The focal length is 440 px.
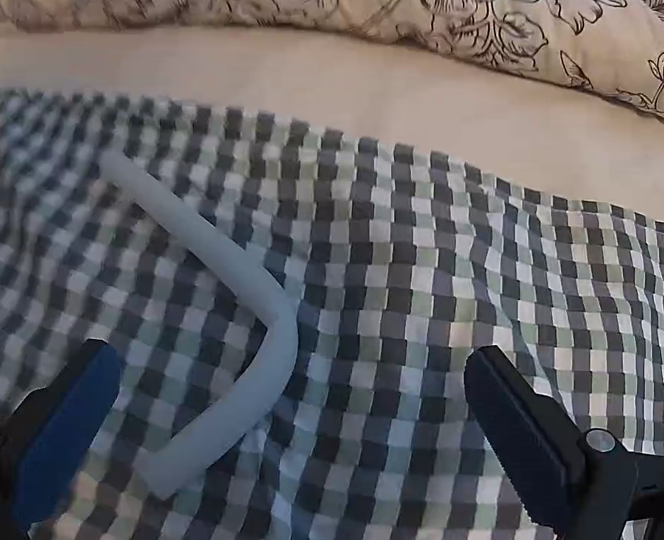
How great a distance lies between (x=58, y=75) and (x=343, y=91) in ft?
0.702

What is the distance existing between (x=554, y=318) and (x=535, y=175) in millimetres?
91

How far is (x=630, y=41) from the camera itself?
0.235 meters

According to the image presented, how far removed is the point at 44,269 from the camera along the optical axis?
16.9cm

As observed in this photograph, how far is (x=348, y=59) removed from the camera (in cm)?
27.9

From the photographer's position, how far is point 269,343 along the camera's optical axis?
15.7 centimetres

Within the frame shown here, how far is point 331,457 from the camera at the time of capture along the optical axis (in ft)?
0.489

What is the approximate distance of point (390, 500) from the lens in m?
0.139

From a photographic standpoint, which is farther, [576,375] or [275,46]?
[275,46]

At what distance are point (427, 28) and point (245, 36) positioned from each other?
13.5 cm

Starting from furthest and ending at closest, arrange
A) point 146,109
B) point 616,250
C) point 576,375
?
1. point 146,109
2. point 616,250
3. point 576,375

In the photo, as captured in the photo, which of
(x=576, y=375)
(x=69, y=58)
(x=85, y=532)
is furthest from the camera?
(x=69, y=58)

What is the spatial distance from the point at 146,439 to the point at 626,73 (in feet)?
1.226

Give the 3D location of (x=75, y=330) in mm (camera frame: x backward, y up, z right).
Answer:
(-159, -28, -106)

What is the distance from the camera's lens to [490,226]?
0.637 feet

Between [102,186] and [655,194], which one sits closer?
[102,186]

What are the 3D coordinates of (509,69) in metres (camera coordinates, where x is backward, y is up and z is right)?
(-0.283, 0.145, 0.136)

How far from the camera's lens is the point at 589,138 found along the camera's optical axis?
0.840 ft

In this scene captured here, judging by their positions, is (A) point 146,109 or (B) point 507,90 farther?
(B) point 507,90

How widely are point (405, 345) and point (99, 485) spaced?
0.128 meters

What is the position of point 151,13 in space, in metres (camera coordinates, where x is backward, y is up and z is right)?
(-0.278, 0.200, -0.140)

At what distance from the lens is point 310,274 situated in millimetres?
185

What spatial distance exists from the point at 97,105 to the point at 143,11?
0.116 m
